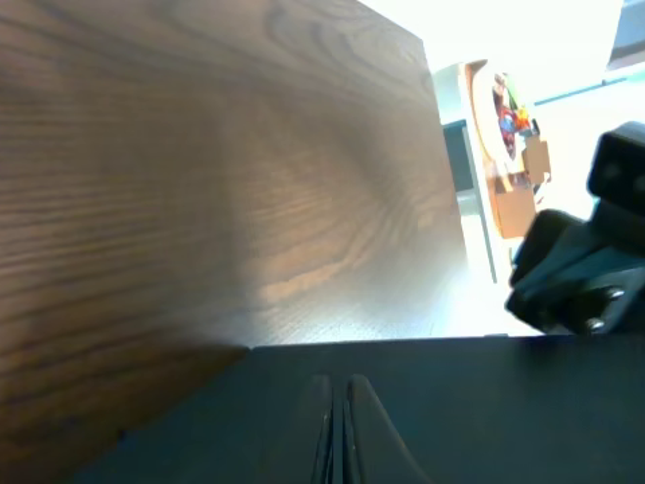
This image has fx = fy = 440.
**Question:** Distance between point (174, 283) and point (67, 63) please
Use cm.
**Answer:** about 14.6cm

**Question:** Give me the range from the camera to point (67, 63). Use cm.
**Answer:** about 25.6cm

**Question:** How much distance separates the camera from point (312, 125)? Use cm.
**Answer:** about 47.5cm

**Question:** I'm trying to tell which is farther from the camera, point (98, 301) or point (540, 200).
**Answer:** point (540, 200)

**Question:** what depth is point (174, 283) at
Use cm.
**Answer:** about 29.7cm

**Question:** Based on this photo, what's the distance between point (312, 125) and point (540, 200)? Use cm.
**Answer:** about 99.3cm

**Question:** depth from camera for point (98, 46)
Use cm.
**Answer:** about 27.4cm

